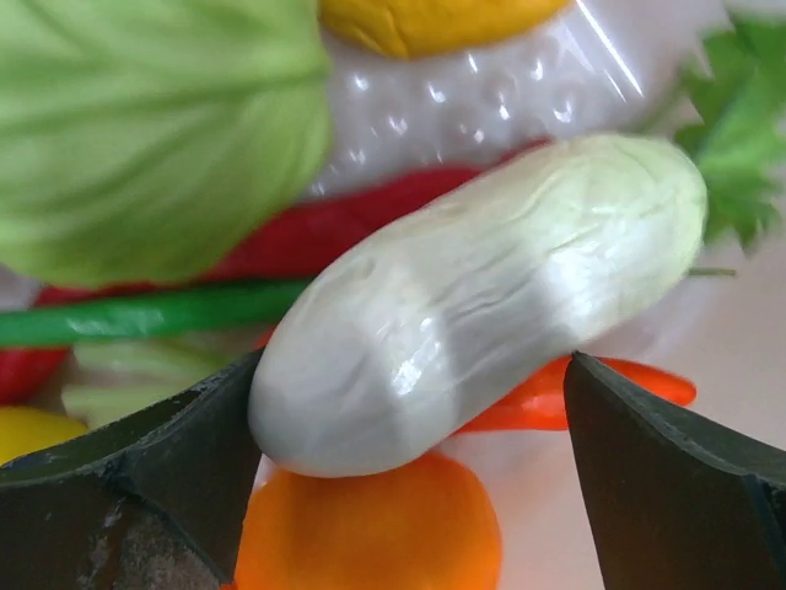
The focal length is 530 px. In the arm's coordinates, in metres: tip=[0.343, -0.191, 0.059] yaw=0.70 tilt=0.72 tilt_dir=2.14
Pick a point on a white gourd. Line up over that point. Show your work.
White gourd: at (543, 252)
Going straight down, the gripper lands at: (419, 362)
Gap right in the picture ≈ 0.023 m
Gap up in the picture ≈ 0.034 m
Picture right, in the arm's axes = (cos(yaw), sin(yaw)) = (cos(0.70), sin(0.70)) = (0.765, 0.644)
Picture up, in the arm's axes = (-sin(yaw), cos(yaw)) = (-0.644, 0.765)
Move = gap right × picture right + gap up × picture up = 0.023 × (0.765, 0.644) + 0.034 × (-0.644, 0.765) = (-0.004, 0.041) m
New position = tip + move = (0.343, -0.191) + (-0.004, 0.041) = (0.339, -0.150) m
Distance to move = √((-0.004)² + 0.041²) = 0.041 m
Lined up before moving (within 0.02 m)? 0.041 ≥ 0.02, so no
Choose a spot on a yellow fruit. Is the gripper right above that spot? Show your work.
Yellow fruit: at (409, 30)
Going straight down, the gripper lands at: (419, 362)
Gap right in the picture ≈ -0.003 m
Gap up in the picture ≈ 0.090 m
Picture right, in the arm's axes = (cos(yaw), sin(yaw)) = (cos(0.70), sin(0.70)) = (0.765, 0.644)
Picture up, in the arm's axes = (-sin(yaw), cos(yaw)) = (-0.644, 0.765)
Move = gap right × picture right + gap up × picture up = -0.003 × (0.765, 0.644) + 0.090 × (-0.644, 0.765) = (-0.060, 0.067) m
New position = tip + move = (0.343, -0.191) + (-0.060, 0.067) = (0.283, -0.124) m
Distance to move = √((-0.060)² + 0.067²) = 0.090 m
Lined up (within 0.02 m)? 0.090 ≥ 0.02, so no
